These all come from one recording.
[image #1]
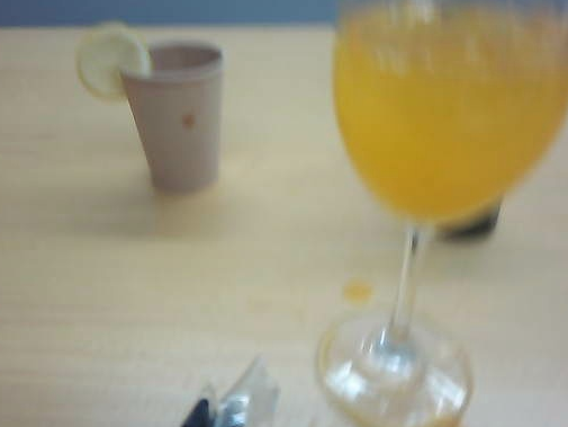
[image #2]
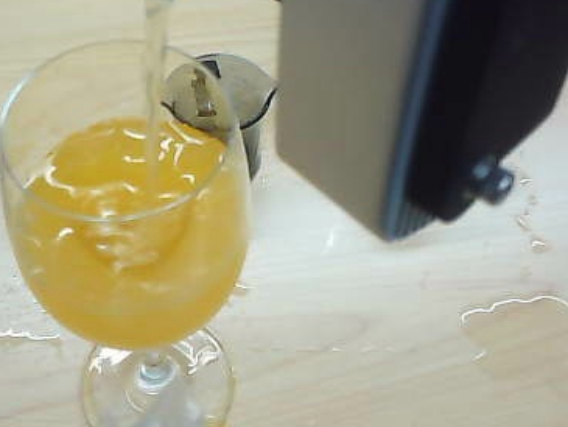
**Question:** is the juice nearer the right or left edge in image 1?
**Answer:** right

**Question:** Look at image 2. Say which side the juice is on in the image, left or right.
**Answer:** left

